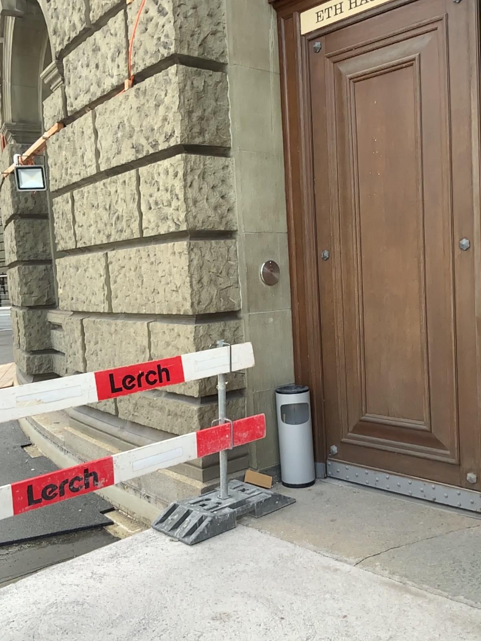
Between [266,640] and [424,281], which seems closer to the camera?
[266,640]

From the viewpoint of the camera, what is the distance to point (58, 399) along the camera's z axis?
3120 mm

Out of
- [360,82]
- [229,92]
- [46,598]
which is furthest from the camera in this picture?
[229,92]

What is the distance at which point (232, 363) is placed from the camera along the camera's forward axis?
3.62 metres

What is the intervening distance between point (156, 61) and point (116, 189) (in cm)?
98

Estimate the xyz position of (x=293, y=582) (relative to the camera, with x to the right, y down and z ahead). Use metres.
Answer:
(0.24, 1.18, 2.92)

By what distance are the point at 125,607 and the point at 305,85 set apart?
314cm

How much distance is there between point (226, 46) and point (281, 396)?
2215 mm

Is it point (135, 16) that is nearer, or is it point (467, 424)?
point (467, 424)

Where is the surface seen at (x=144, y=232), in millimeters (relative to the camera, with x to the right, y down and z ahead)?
(-633, -580, 4307)

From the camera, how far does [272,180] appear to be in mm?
4230

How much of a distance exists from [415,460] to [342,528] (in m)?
0.65

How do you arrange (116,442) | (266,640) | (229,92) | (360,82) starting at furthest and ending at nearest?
(116,442) > (229,92) > (360,82) > (266,640)

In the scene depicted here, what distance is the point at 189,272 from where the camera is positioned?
3.97 meters

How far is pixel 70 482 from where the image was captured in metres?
3.18

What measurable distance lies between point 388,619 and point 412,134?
8.16ft

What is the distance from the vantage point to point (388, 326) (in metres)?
3.86

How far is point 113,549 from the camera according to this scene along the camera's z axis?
3396mm

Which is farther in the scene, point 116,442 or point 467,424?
point 116,442

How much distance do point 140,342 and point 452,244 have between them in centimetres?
218

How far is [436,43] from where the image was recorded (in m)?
3.45

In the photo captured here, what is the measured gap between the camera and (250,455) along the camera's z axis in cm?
422

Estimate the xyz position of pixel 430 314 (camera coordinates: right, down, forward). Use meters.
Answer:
(1.07, -0.03, 3.63)
